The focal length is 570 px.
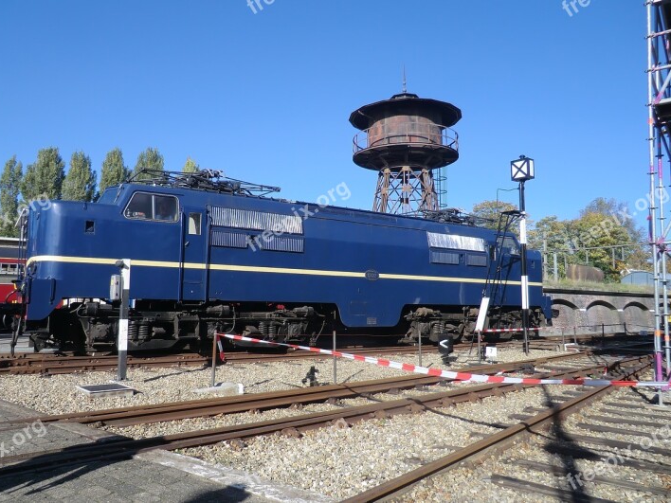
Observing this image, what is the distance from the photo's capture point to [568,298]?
1330 inches

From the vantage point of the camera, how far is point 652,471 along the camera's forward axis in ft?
19.9

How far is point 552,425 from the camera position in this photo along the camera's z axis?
8.11 metres

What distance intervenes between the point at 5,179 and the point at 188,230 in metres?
43.1

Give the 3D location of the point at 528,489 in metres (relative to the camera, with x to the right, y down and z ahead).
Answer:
(1.81, 2.23, 5.37)

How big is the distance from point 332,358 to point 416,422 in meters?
7.93

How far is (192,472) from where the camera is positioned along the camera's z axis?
5350mm

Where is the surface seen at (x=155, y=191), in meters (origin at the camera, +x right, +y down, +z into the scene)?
(-4.25, -1.41, 13.31)

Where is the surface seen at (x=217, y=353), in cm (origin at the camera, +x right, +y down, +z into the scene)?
(-306, 265, 1462)

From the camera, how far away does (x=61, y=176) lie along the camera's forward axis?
48.9 m

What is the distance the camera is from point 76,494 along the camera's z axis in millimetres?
4755

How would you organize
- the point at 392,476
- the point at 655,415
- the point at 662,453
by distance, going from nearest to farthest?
the point at 392,476 → the point at 662,453 → the point at 655,415

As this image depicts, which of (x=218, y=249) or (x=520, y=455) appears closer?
(x=520, y=455)

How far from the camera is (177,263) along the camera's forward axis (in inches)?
525

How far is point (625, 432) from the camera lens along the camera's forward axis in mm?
7674

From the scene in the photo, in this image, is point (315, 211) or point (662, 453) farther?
point (315, 211)

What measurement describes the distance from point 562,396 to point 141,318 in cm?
897

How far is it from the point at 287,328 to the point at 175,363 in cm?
329

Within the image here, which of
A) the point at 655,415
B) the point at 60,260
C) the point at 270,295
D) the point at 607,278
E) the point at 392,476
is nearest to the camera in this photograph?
the point at 392,476

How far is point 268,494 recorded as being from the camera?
4827mm

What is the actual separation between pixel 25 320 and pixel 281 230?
6.46 m

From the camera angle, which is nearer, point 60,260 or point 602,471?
point 602,471

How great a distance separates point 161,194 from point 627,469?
35.7ft
